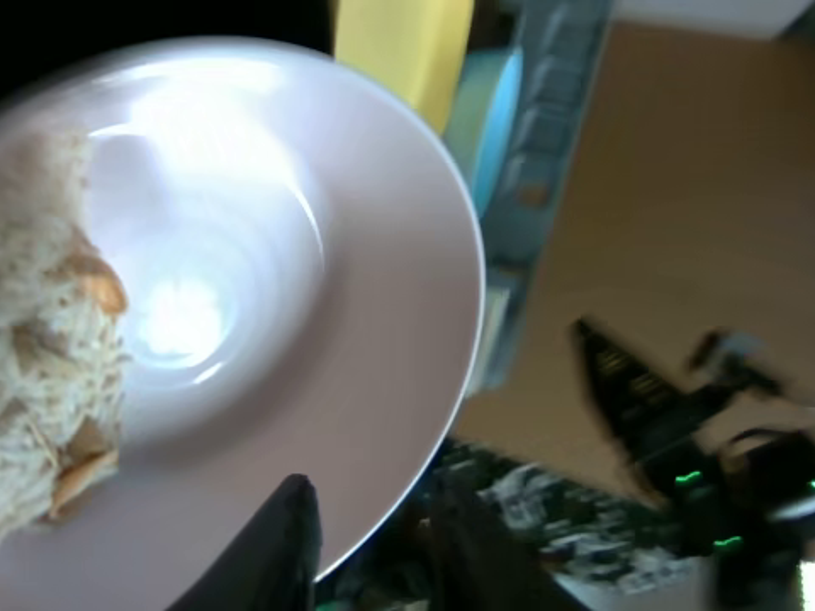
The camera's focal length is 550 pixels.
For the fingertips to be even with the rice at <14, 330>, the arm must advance 0.014 meters.
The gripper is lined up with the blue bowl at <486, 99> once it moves 0.071 meters to the right and 0.039 meters up.
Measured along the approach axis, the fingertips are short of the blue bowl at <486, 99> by 0.281 meters.
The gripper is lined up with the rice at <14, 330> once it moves 0.061 meters to the left and 0.026 meters up.
